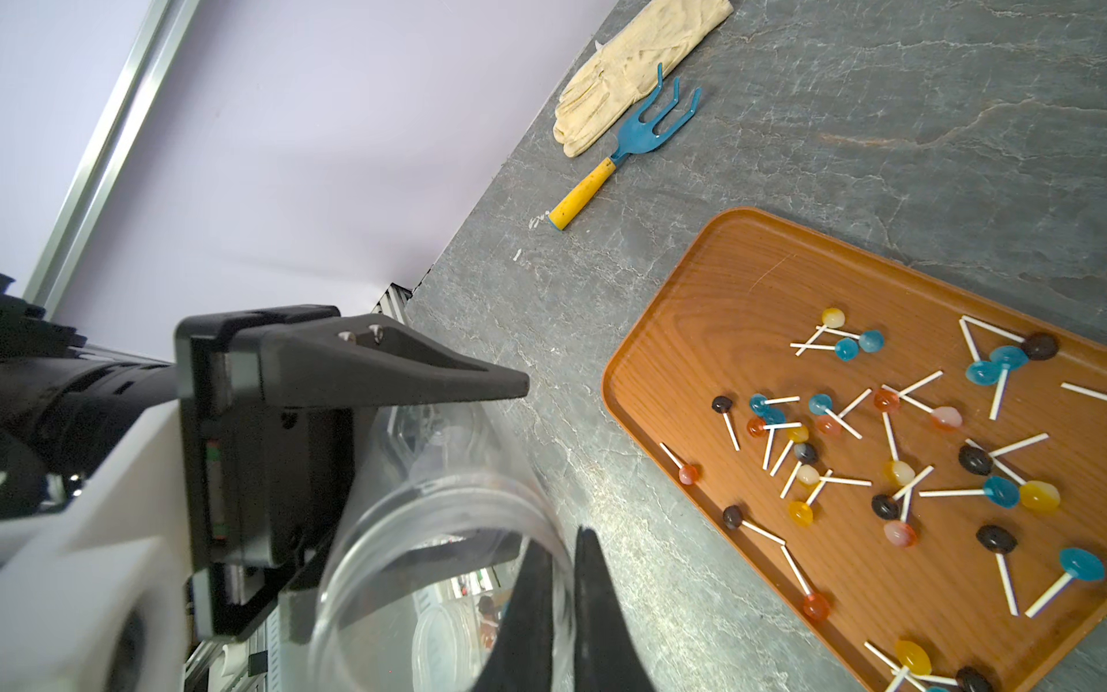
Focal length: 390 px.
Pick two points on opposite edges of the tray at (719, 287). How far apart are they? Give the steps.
Physical size: about 23.3 cm
Edges: (804, 621), (940, 281)
Size in pixels = sqrt((940 - 804)^2 + (621 - 281)^2) = 366 px
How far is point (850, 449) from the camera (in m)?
0.27
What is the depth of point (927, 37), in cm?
31.6
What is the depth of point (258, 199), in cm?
54.8
